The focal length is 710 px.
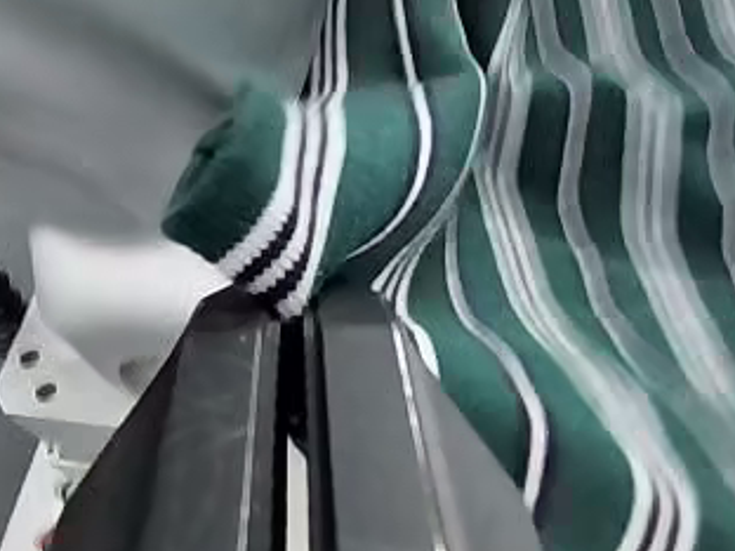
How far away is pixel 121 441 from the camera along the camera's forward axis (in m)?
0.06

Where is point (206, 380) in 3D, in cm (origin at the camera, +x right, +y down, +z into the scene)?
(-1.5, 1.0, 6.7)

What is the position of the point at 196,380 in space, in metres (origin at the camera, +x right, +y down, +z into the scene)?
(-0.016, 0.010, 0.067)

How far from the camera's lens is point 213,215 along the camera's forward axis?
0.08 meters

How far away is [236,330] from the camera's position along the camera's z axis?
7.3 centimetres

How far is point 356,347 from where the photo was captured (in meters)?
0.07

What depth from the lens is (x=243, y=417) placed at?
6.4cm

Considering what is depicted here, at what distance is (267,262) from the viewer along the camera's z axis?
78 millimetres

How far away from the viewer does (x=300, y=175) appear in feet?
0.27

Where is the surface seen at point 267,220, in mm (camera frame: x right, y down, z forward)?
(-11, -6, 79)

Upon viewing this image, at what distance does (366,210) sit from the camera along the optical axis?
0.290 feet

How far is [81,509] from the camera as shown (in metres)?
0.06
